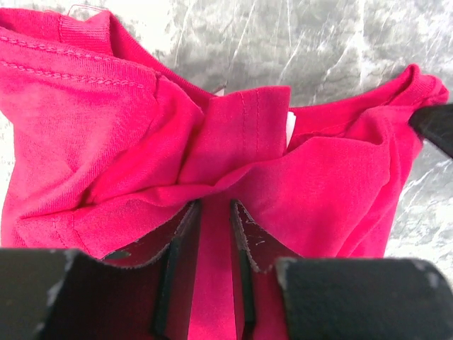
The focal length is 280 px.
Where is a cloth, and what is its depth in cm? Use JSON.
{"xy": [120, 142], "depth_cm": 12.0}
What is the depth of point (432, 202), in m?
0.210
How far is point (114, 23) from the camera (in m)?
0.120
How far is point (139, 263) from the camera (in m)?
0.066
